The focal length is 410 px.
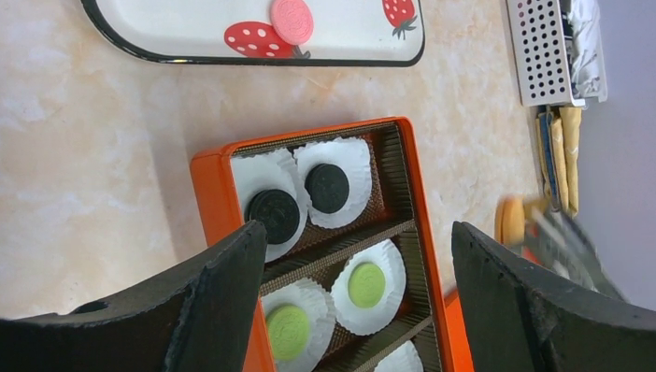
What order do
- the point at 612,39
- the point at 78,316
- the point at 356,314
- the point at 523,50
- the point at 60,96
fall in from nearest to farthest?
the point at 78,316 → the point at 60,96 → the point at 356,314 → the point at 523,50 → the point at 612,39

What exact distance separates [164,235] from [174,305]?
0.237 metres

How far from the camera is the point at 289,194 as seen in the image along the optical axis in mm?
352

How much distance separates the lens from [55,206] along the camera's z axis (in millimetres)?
262

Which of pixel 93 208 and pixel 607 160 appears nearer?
pixel 93 208

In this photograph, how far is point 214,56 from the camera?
312 millimetres

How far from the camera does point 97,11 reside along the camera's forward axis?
270 millimetres

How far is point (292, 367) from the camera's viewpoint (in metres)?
0.346

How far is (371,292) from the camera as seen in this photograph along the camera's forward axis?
0.409m

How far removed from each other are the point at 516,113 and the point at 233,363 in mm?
660

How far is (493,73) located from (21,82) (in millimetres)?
584

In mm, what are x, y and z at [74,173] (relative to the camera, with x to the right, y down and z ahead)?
(-162, -8, 268)

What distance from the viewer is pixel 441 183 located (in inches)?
20.19

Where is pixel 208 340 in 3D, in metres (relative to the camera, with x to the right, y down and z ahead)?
(-0.028, 0.036, 0.098)

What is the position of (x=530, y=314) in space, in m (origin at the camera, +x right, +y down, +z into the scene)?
(0.041, 0.026, 0.080)

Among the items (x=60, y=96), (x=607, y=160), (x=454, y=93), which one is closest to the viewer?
(x=60, y=96)

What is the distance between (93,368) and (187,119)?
0.912ft

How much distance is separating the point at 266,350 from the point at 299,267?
65 millimetres

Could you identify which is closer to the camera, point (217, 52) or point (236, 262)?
point (236, 262)

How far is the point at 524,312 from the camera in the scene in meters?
0.083

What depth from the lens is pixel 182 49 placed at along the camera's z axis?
1.018ft

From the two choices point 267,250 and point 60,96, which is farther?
point 267,250

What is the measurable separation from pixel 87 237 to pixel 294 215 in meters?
0.151
